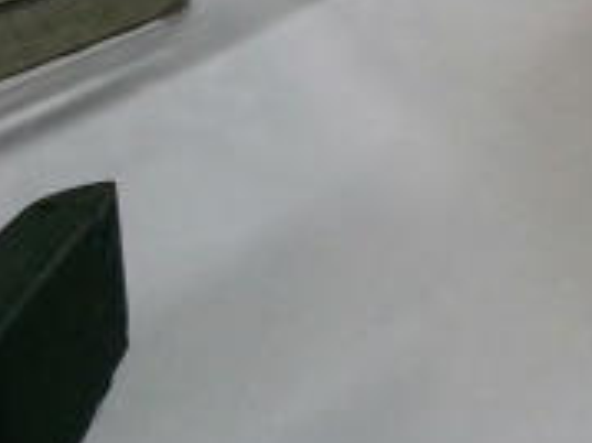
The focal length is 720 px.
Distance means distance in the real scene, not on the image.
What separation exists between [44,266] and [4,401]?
0.048 feet

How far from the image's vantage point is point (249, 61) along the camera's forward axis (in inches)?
9.64

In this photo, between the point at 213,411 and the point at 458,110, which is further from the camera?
the point at 458,110

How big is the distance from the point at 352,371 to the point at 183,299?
0.051 meters

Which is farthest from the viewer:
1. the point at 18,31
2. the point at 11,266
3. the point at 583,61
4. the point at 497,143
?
the point at 583,61

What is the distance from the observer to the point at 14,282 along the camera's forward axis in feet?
0.243

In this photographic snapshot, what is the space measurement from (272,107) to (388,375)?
94 mm

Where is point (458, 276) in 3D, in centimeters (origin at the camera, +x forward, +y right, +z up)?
(21.7, 4.9, -1.6)

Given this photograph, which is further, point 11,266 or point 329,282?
point 329,282

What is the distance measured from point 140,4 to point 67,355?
17.8cm

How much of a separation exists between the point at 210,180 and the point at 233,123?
0.87 inches

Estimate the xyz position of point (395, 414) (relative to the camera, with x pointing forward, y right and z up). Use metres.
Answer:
(0.197, 0.027, -0.052)

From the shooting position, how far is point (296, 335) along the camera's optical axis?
20.4 cm

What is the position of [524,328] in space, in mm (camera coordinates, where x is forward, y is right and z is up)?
(211, 68, -32)

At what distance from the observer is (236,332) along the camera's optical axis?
0.202 m

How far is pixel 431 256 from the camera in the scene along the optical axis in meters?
0.219

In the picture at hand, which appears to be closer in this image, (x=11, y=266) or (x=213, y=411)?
(x=11, y=266)

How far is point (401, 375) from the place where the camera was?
20.2 centimetres

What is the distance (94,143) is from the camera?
0.224 m

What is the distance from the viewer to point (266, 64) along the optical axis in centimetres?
24.5

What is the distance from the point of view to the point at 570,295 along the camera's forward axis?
8.57 inches

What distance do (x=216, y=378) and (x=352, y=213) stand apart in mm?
65

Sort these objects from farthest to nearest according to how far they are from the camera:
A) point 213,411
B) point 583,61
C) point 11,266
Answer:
point 583,61
point 213,411
point 11,266
